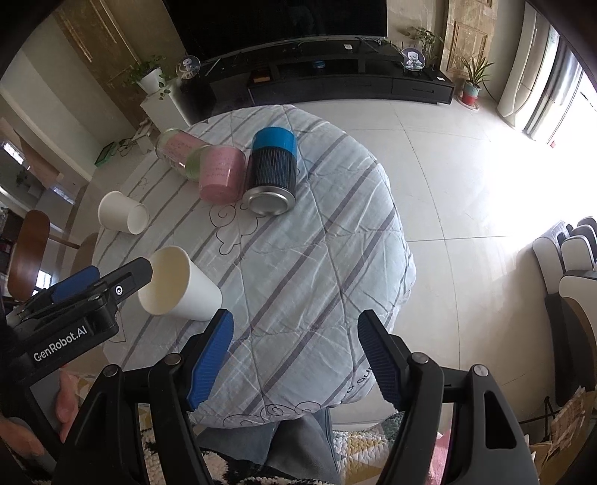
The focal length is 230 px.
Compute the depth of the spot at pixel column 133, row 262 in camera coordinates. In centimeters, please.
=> 12.2 centimeters
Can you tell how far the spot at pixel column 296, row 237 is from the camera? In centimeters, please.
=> 28.1 centimeters
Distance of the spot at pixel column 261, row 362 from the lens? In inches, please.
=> 9.3 inches
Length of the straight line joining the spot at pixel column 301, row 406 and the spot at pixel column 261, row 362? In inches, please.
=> 2.7 inches
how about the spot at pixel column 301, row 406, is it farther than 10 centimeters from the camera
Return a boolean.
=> True
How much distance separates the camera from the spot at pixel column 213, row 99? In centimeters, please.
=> 161.8 centimeters
